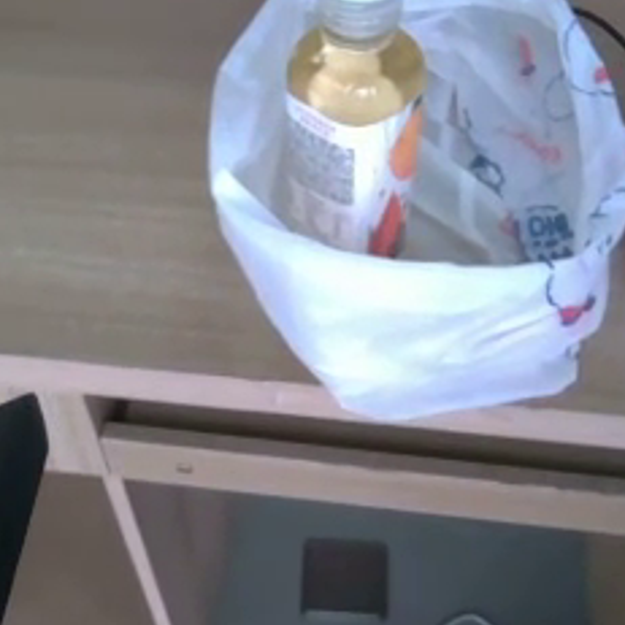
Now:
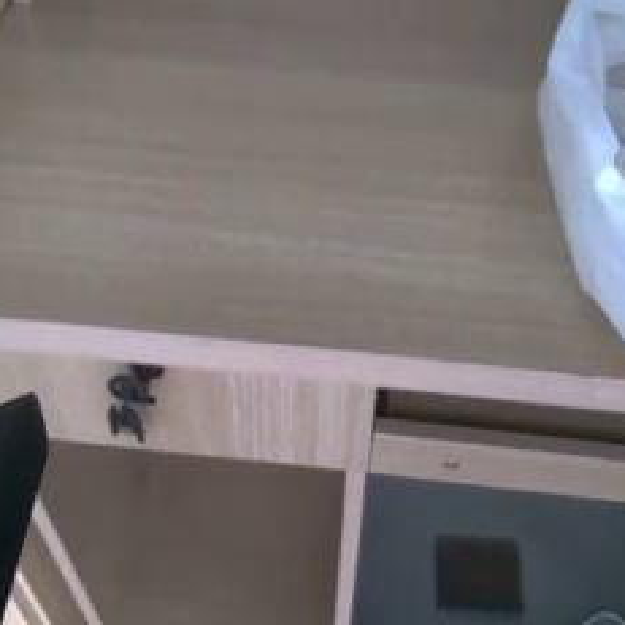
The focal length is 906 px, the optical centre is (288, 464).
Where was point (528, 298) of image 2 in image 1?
[221, 303]
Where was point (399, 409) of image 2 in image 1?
[138, 415]
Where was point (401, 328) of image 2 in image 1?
[85, 333]
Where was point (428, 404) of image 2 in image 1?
[152, 410]
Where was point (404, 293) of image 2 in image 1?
[97, 298]
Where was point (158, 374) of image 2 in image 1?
out of view
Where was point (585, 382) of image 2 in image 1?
[261, 386]
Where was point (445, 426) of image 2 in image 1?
[174, 430]
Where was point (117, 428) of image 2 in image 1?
out of view
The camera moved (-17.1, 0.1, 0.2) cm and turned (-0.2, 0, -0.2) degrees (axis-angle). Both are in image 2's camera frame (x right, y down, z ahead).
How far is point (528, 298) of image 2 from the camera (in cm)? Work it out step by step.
Match in image 1: (221, 303)
Lens distortion: small
With the camera's turn undone = (221, 303) rotated by (0.2, 0, 0.2) degrees = (222, 300)
Shift in x = 222 − 528 = -306 px
Pixels from centre = 222 − 288 = -66 px
Depth = (focal length × move right − pixels from centre × move ahead) ÷ shift = (906 × (-17.1) − (-66) × 0.2) ÷ (-306) = (-15492.6 − (-13.2)) ÷ (-306) = -15479.4 ÷ (-306) = 50.6 cm
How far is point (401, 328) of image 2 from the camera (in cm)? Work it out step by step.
Match in image 1: (85, 333)
Lens distortion: small
With the camera's turn undone = (85, 333) rotated by (0.2, 0, 0.2) degrees = (85, 329)
Shift in x = 85 − 401 = -316 px
Pixels from centre = 85 − 288 = -203 px
Depth = (focal length × move right − pixels from centre × move ahead) ÷ shift = (906 × (-17.1) − (-203) × 0.2) ÷ (-316) = (-15492.6 − (-40.6)) ÷ (-316) = -15452 ÷ (-316) = 48.9 cm
